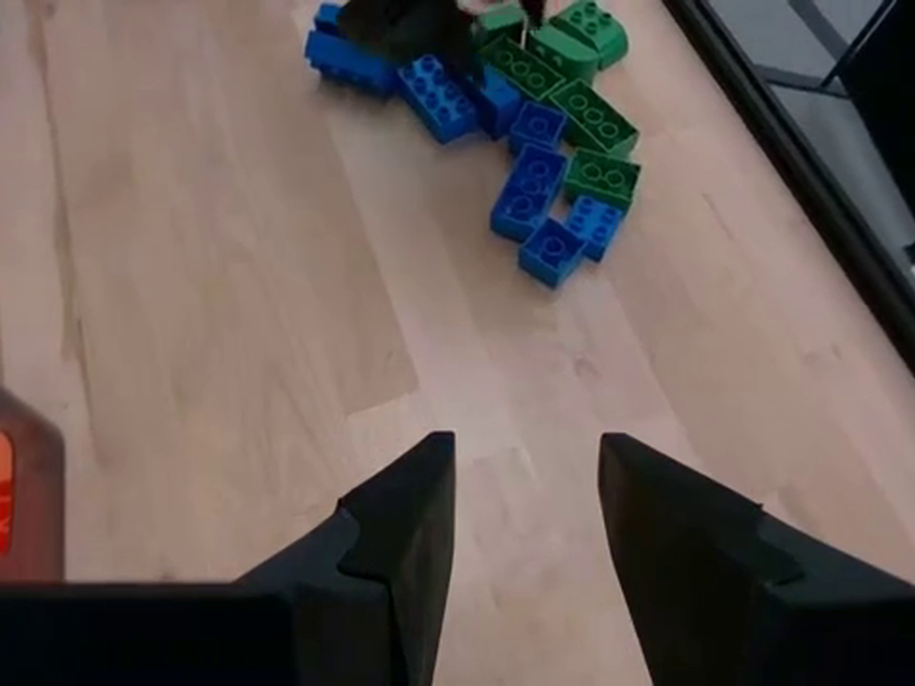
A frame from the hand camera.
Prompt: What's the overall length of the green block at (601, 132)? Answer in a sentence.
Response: Along its longest axis, the green block at (601, 132) measures 71 mm.

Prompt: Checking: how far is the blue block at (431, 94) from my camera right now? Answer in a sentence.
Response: The camera sees the blue block at (431, 94) at a depth of 442 mm.

